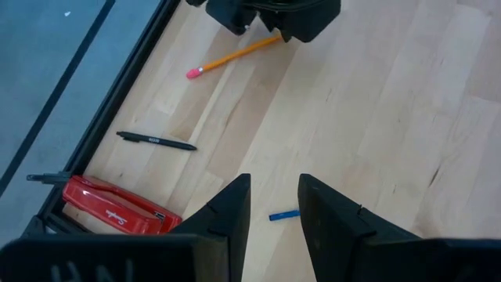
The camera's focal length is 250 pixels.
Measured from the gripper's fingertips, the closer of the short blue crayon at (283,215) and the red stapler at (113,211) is the short blue crayon.
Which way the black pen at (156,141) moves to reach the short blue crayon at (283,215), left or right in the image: right.
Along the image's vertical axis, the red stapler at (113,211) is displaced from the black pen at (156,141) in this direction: down.
